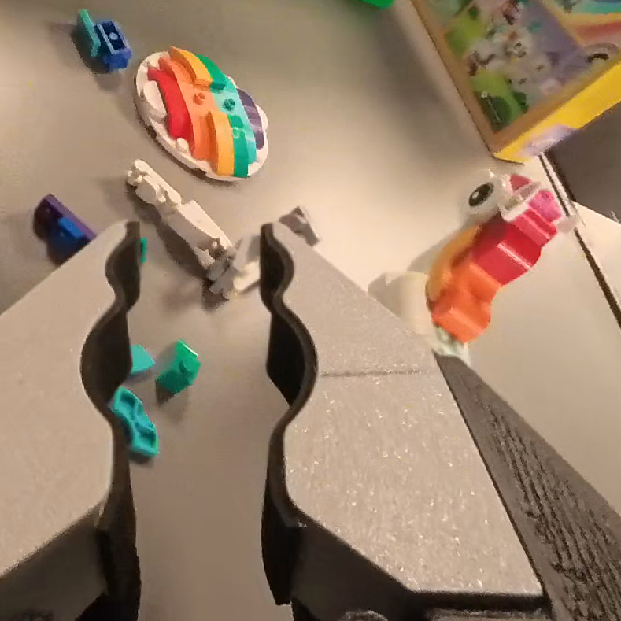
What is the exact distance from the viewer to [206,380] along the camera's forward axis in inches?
7.83

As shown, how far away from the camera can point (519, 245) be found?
233mm

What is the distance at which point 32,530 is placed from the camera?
6.6cm

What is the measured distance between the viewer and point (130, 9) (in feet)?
0.85

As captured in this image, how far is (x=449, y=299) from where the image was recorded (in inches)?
9.22

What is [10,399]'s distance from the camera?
81 mm

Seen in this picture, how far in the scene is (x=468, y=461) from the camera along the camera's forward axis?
8.3 cm
